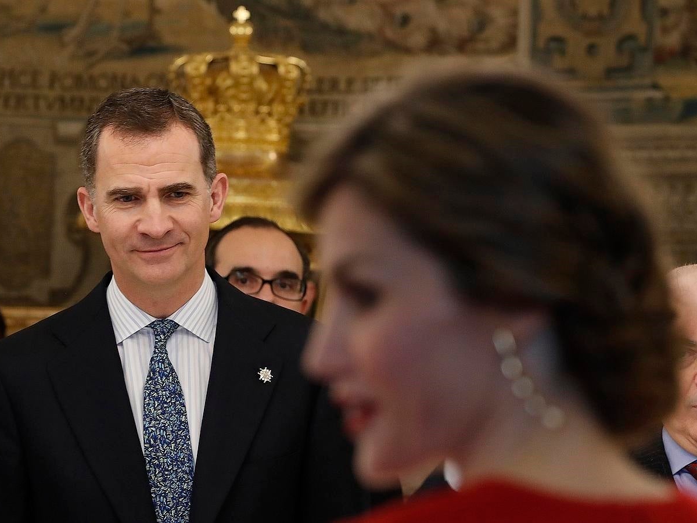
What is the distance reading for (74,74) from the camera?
64.0 ft

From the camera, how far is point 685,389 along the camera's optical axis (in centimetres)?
702

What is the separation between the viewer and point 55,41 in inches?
773

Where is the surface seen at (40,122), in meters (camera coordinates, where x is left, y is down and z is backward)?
(2.59, -1.17, -19.26)

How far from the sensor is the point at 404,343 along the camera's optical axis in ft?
6.84

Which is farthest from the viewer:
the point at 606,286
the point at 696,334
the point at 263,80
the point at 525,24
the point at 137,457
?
the point at 525,24

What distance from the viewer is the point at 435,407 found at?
2102mm

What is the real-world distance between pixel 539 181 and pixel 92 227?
4.26 metres

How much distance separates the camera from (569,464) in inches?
83.6

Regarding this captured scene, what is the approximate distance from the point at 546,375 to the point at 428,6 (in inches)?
699

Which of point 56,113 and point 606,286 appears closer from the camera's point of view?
point 606,286

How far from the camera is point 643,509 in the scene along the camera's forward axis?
212cm

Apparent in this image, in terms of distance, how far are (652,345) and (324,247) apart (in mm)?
329

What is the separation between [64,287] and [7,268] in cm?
49

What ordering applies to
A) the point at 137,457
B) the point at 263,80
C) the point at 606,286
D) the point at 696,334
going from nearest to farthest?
the point at 606,286, the point at 137,457, the point at 696,334, the point at 263,80

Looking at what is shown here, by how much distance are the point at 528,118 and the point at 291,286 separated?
712 centimetres

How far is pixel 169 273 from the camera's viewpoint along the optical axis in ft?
18.7

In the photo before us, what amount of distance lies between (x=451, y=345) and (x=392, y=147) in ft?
0.61

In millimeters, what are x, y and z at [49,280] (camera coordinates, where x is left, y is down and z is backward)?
(2442, 154, -18669)

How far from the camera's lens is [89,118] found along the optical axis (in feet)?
20.4

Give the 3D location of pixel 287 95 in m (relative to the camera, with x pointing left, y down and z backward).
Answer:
(0.42, -1.14, -15.64)
